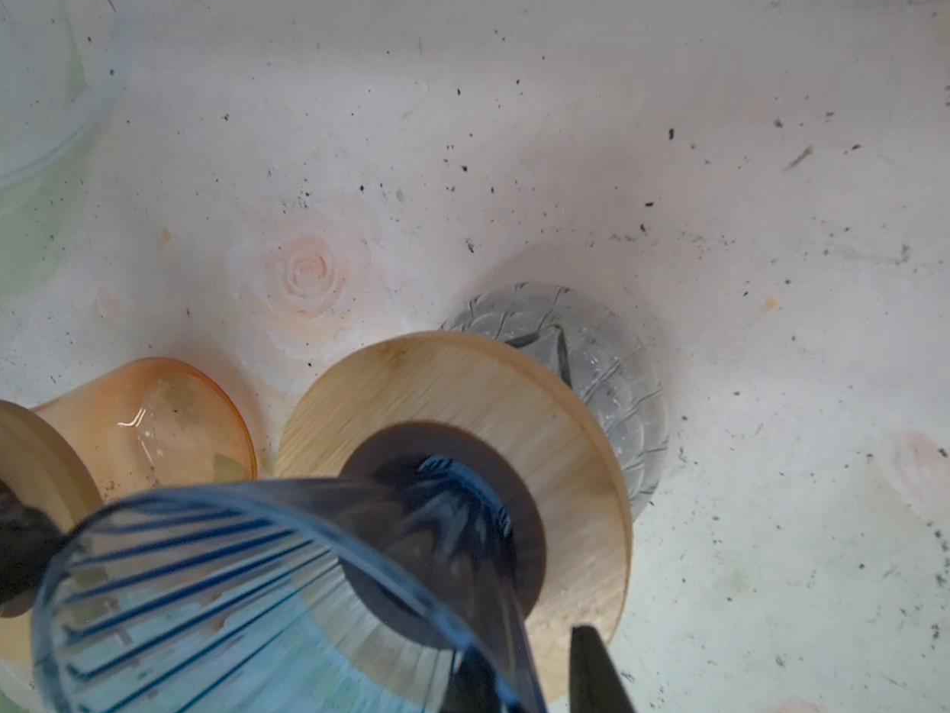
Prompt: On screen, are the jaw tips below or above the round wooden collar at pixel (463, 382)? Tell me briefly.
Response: The jaw tips appear below the round wooden collar at pixel (463, 382) in the photo.

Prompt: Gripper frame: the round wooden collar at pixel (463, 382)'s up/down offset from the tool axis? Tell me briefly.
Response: Around 0.029 m up, I think.

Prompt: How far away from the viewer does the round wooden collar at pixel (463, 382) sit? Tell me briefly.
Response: It's about 0.122 m away.

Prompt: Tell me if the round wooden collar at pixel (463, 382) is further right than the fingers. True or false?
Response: False.

